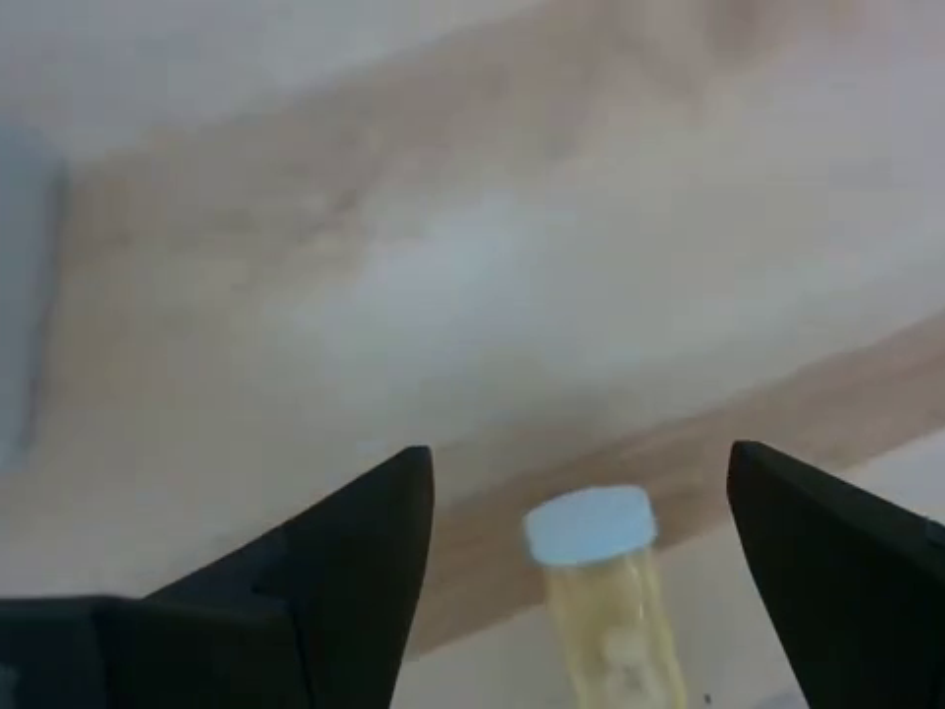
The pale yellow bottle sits 3.6 centimetres from the gripper's fingertips.
